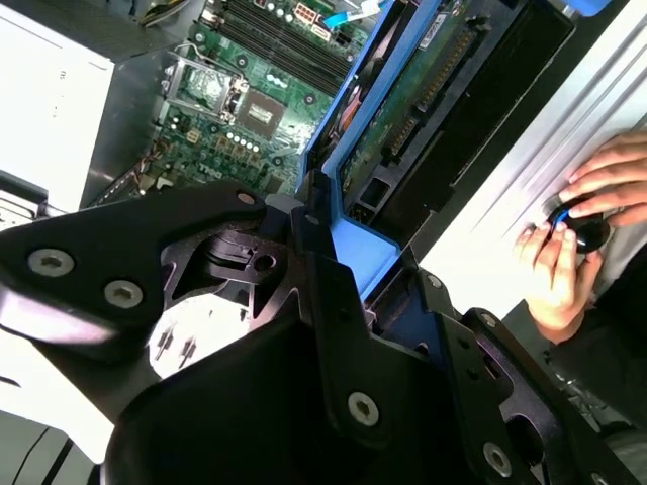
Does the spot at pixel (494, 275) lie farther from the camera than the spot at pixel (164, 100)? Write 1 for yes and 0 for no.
1

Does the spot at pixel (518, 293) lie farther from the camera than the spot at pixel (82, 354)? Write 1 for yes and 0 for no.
1

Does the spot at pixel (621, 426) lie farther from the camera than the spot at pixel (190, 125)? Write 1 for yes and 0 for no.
1

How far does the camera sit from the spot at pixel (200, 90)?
0.396 metres

